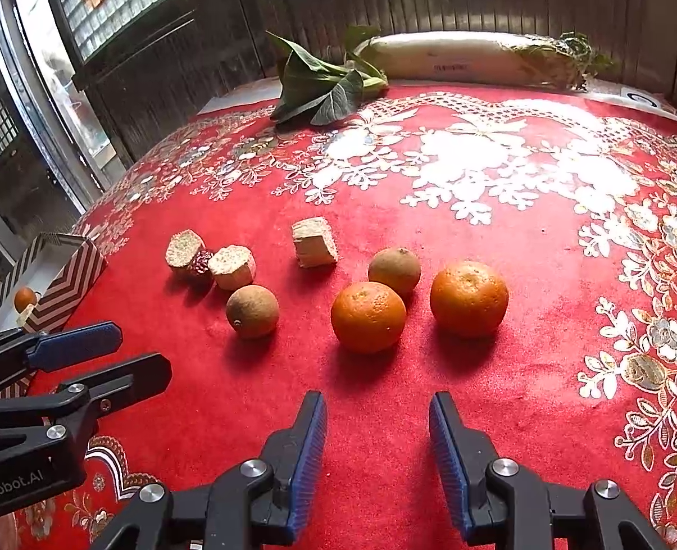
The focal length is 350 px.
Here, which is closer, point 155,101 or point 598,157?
point 598,157

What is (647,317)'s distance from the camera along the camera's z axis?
122mm

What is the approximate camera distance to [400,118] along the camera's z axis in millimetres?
313

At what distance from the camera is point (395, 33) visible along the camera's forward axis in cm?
50.7

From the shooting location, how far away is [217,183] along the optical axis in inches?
12.49

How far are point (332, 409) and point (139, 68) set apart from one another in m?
1.089

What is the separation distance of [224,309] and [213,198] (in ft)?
0.467

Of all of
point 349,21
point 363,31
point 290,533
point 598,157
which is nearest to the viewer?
point 290,533

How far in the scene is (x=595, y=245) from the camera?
16.1cm

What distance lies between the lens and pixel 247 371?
6.48 inches

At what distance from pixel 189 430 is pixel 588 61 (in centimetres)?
50.7

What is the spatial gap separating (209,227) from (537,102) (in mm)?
345

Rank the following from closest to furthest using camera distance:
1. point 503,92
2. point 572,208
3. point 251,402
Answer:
point 251,402 < point 572,208 < point 503,92

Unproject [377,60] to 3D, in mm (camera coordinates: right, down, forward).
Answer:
(43, -280, 387)

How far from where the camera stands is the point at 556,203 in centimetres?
19.0

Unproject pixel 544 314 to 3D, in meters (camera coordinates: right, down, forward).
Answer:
(0.097, 0.017, 0.142)

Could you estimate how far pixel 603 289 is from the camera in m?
0.141

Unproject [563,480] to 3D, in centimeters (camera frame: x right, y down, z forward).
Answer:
(8.3, 7.5, 9.2)

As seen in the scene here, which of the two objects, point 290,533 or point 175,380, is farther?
point 175,380

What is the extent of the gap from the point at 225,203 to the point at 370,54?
28.3 cm

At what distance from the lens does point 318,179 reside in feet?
0.879

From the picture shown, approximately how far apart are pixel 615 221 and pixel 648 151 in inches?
5.57

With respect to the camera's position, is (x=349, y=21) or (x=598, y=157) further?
(x=349, y=21)
